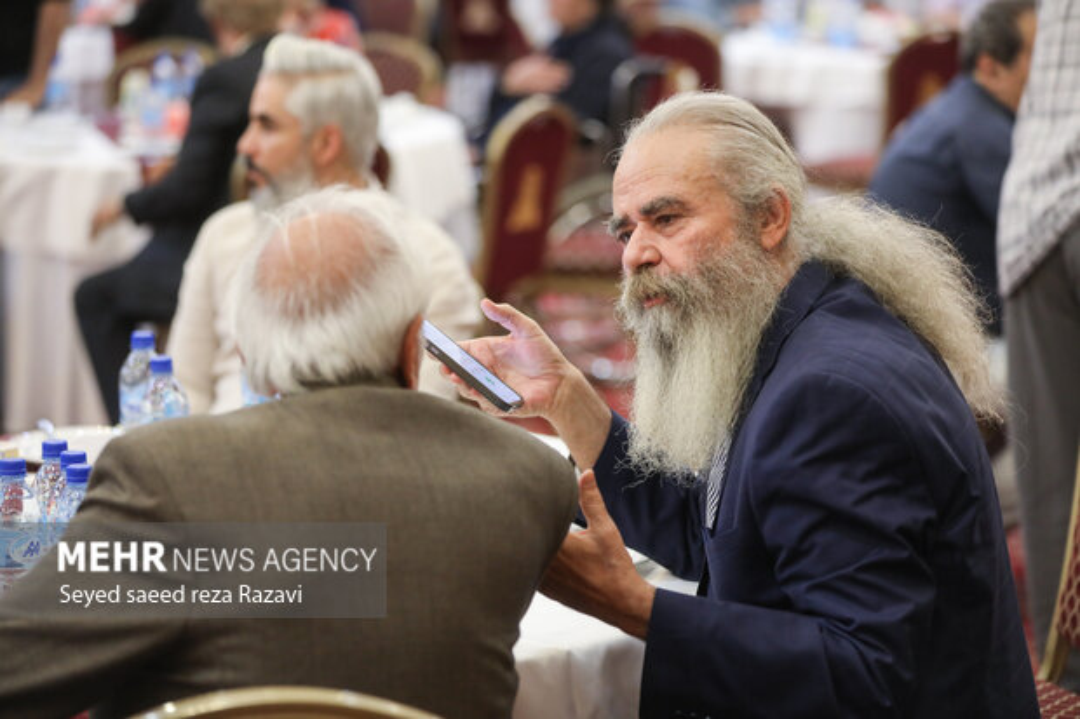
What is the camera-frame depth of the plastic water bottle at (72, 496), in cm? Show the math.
Edge pixels: (79, 463), (67, 521)
Physical size parallel to the image plane ≈ 8.2 cm
Size in the image = √((79 - 67)² + (521 - 463)²) = 59 px
Focal length ≈ 2950 px
Depth = focal length × physical size / size in the image = 2950 × 8.2 / 59 = 410.0 cm
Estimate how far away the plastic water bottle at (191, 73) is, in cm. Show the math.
Edge pixels: (200, 53), (180, 95)
Physical size parallel to the image plane ≈ 19.9 cm
Size in the image = √((200 - 180)² + (95 - 53)²) = 47 px
Depth = focal length × physical size / size in the image = 2950 × 19.9 / 47 = 1249.0 cm
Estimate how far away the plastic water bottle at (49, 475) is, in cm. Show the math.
Edge pixels: (53, 439), (46, 521)
Physical size parallel to the image plane ≈ 12.2 cm
Size in the image = √((53 - 46)² + (521 - 439)²) = 82 px
Depth = focal length × physical size / size in the image = 2950 × 12.2 / 82 = 438.9 cm
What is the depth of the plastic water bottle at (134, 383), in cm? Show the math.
Edge pixels: (141, 328), (129, 426)
Physical size parallel to the image plane ≈ 19.3 cm
Size in the image = √((141 - 129)² + (426 - 328)²) = 99 px
Depth = focal length × physical size / size in the image = 2950 × 19.3 / 99 = 575.1 cm
